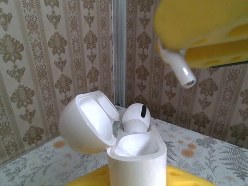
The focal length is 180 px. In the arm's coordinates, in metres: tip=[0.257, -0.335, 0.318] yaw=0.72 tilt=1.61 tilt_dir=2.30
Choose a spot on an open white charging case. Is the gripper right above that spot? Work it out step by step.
Open white charging case: at (135, 168)
Spot straight below the gripper: (138, 174)
Offset right in the picture ≈ -0.002 m
Offset up in the picture ≈ -0.028 m, after correcting for the viewing angle (in raw pixels, the point is above the landing spot)
Picture right, in the arm's axes = (cos(yaw), sin(yaw)) = (cos(0.72), sin(0.72)) = (0.752, 0.659)
Picture up, in the arm's axes = (-sin(yaw), cos(yaw)) = (-0.659, 0.752)
Move = offset right × picture right + offset up × picture up = -0.002 × (0.752, 0.659) + (-0.028) × (-0.659, 0.752) = (0.017, -0.022) m
Target = tip + move = (0.257, -0.335) + (0.017, -0.022) = (0.274, -0.357) m
Length of the move = √(0.017² + (-0.022)²) = 0.028 m
Lined up (within 0.02 m)? 0.028 ≥ 0.02, so no
